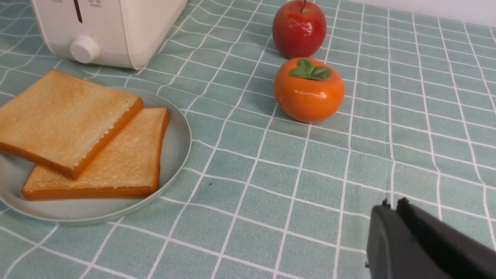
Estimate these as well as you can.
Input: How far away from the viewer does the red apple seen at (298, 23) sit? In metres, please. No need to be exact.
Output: 0.49 m.
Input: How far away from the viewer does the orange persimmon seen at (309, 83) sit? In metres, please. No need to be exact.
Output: 0.40 m.
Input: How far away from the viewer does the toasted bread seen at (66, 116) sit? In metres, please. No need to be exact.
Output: 0.36 m.
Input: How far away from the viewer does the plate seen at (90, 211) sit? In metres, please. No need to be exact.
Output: 0.32 m.
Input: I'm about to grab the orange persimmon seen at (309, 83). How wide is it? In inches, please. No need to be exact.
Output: 3 in.
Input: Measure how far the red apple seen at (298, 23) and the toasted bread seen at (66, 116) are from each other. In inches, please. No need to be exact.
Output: 12 in.
